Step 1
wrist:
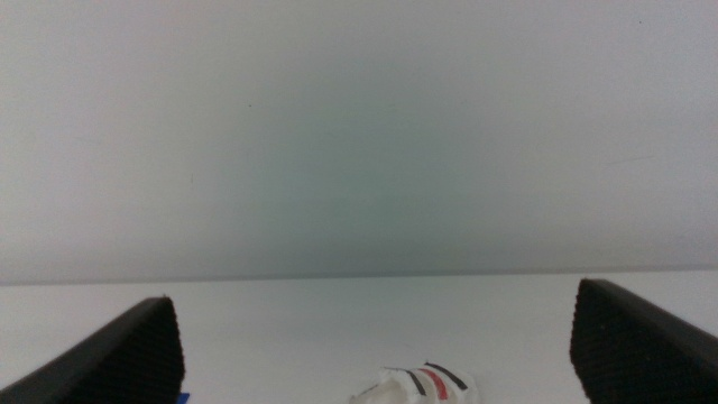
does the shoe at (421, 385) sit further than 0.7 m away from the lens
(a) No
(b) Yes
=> a
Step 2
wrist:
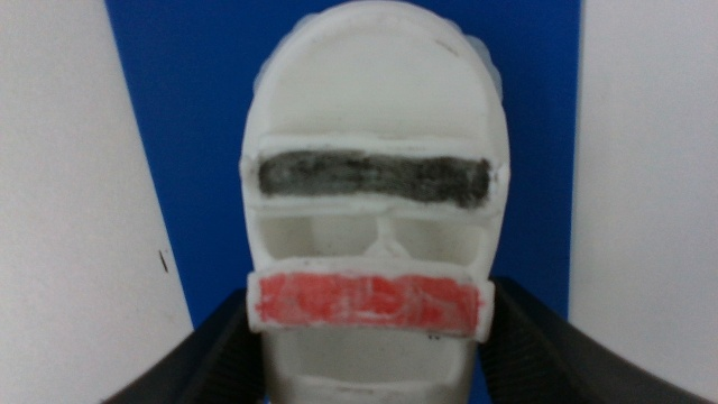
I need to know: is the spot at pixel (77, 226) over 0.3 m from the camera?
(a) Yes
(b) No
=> b
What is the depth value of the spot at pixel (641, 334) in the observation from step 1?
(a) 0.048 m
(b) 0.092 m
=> b
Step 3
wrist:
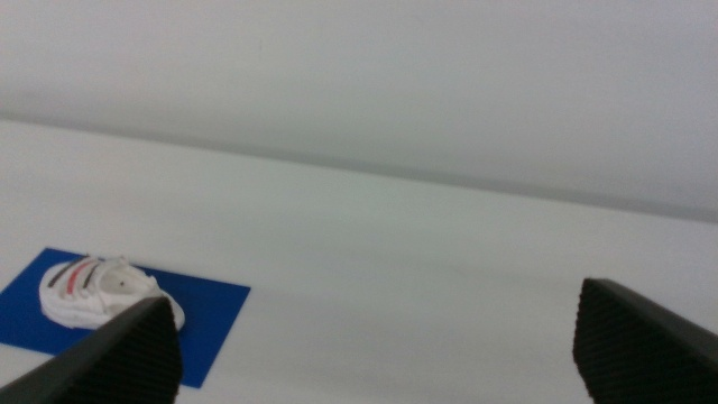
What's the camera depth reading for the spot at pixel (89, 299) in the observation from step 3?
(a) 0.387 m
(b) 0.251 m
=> a
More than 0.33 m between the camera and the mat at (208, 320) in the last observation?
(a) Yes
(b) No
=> a
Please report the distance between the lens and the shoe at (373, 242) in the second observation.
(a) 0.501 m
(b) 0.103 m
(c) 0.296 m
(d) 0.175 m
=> b
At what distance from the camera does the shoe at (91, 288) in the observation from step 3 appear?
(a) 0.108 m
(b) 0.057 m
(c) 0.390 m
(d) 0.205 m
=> c
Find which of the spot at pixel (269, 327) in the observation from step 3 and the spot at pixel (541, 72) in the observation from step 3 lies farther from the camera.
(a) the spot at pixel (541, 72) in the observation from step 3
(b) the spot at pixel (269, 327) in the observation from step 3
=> a
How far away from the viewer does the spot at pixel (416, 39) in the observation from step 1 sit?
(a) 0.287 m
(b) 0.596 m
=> b
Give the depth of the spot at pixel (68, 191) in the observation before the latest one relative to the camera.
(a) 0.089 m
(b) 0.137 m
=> b
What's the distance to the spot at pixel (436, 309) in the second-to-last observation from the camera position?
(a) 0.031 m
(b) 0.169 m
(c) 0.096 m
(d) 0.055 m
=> c
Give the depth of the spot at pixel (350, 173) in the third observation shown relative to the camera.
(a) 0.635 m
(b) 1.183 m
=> a
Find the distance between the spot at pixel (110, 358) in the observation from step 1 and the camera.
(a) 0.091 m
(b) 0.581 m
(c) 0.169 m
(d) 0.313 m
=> a
